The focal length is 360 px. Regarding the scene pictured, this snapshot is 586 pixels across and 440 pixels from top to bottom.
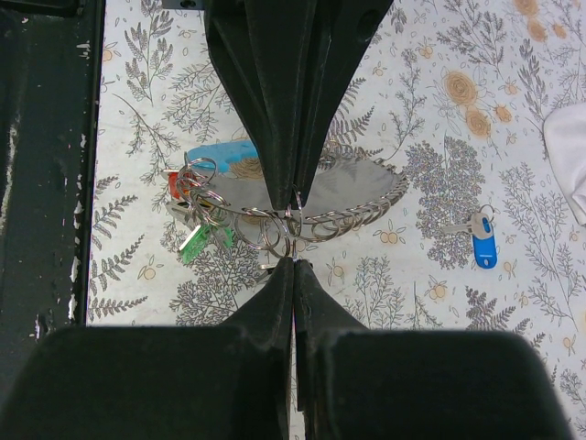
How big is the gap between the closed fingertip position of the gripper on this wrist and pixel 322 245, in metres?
0.14

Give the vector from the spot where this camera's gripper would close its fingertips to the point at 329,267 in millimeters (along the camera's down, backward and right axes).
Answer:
(15, -131, 26)

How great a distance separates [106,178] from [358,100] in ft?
0.72

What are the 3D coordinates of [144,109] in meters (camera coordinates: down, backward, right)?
(-0.087, -0.271, -0.116)

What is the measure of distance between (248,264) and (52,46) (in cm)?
21.8

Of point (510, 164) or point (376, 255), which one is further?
point (510, 164)

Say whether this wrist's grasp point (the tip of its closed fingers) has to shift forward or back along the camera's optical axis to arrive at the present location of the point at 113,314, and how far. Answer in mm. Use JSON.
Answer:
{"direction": "forward", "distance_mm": 83}

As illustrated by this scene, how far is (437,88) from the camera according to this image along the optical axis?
356 mm

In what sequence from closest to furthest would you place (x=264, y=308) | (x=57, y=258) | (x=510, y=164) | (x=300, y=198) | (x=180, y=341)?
(x=180, y=341) → (x=264, y=308) → (x=300, y=198) → (x=57, y=258) → (x=510, y=164)

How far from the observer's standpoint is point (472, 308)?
1.004ft

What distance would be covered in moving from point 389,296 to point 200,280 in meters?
0.15

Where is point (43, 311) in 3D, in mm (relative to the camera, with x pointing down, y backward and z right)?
(54, -222, -158)

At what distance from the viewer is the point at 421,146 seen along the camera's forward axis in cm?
33.4

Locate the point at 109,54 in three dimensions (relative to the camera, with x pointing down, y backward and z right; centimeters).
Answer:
(-13.1, -27.4, -14.4)

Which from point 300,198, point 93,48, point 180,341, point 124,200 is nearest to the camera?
point 180,341

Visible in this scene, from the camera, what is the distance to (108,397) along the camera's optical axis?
1.20 inches

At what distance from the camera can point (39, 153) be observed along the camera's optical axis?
243mm

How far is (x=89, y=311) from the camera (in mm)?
229

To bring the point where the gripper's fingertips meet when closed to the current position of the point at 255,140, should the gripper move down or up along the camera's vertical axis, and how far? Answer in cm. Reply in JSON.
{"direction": "up", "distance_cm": 5.4}

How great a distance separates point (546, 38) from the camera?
1.390 ft

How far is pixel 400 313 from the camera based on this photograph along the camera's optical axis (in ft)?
0.94

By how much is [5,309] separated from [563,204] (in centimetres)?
48.2

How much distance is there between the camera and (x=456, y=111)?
0.36 m

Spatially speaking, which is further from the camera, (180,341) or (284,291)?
(284,291)

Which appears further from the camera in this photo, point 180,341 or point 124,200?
point 124,200

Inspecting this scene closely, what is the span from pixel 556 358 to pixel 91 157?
41.9 centimetres

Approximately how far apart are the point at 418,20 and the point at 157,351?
0.43 meters
